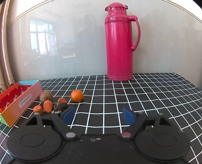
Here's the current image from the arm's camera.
> Who's farther from the camera here, the tall pink thermos located at x=119, y=41 or the dark brown fruit located at x=61, y=107?
The tall pink thermos
> Compute the depth of the shallow red box located at x=26, y=99 in camera coordinates. Round it.
Around 26 cm
> How much further away from here is point x=88, y=32 than point x=172, y=96? Round it.
Around 18 cm
> Which is nearest the camera out of point x=160, y=44 and the kiwi located at x=46, y=96?
The kiwi located at x=46, y=96
